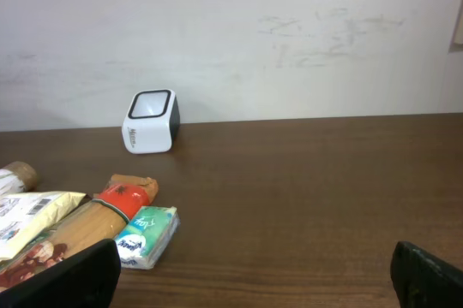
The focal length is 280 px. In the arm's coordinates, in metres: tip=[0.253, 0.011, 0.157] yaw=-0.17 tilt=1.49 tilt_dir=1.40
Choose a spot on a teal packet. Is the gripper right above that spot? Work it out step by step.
Teal packet: at (142, 239)
Where the gripper would land: below the picture
Gap right in the picture: about -0.133 m
Gap up in the picture: about 0.149 m
Picture right, in the arm's axes = (cos(yaw), sin(yaw)) = (cos(-0.17), sin(-0.17)) = (0.986, -0.169)
Picture up, in the arm's axes = (-sin(yaw), cos(yaw)) = (0.169, 0.986)
Move = gap right * picture right + gap up * picture up = -0.133 * (0.986, -0.169) + 0.149 * (0.169, 0.986) = (-0.106, 0.169) m
New position = tip + move = (0.253, 0.011) + (-0.106, 0.169) = (0.147, 0.180) m
Distance to move = sqrt((-0.106)^2 + 0.169^2) = 0.199 m
Lined up (within 0.02 m)? 0.199 >= 0.02, so no
